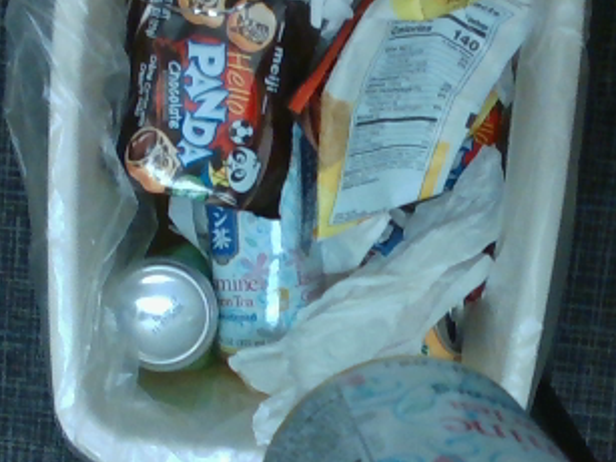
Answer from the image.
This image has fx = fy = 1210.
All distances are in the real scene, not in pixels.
[INFO] straight-line distance the spot at (380,340) to the spot at (594,296): 30 centimetres.
[INFO] the spot at (372,123) camera range: 50 centimetres.
[INFO] measured distance the spot at (372,123) to the spot at (594,264): 31 centimetres.
[INFO] true distance the spot at (602,344) to the spot at (364,89): 34 centimetres.
[INFO] farther target (the spot at (602,344), the spot at (364,89)): The spot at (602,344).
[INFO] the spot at (65,256) depth: 50 centimetres.
[INFO] depth of the spot at (594,296): 76 centimetres.
[INFO] depth of the spot at (594,264): 76 centimetres.
